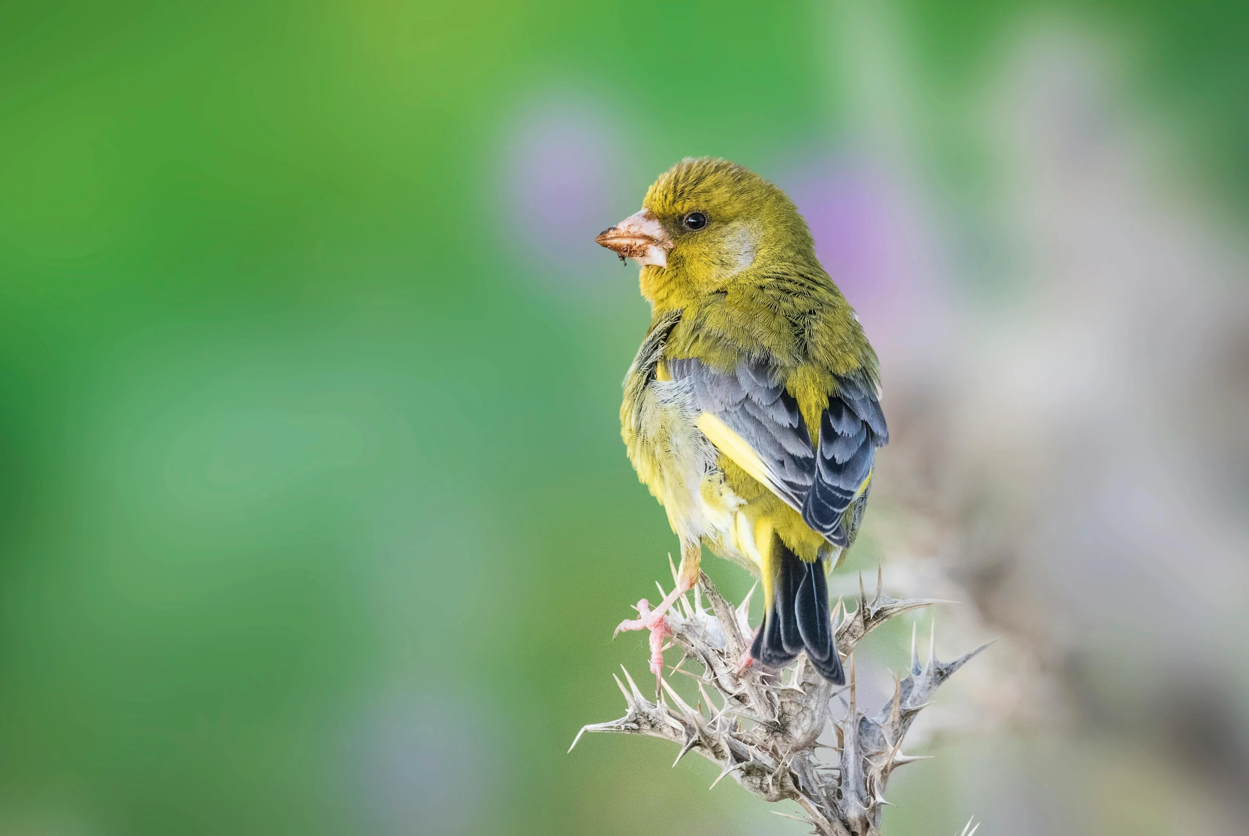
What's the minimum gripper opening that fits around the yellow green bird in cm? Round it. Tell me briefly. Measured across, the yellow green bird comes to 6 centimeters.
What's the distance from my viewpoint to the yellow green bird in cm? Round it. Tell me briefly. In this image, the depth of the yellow green bird is roughly 32 centimeters.
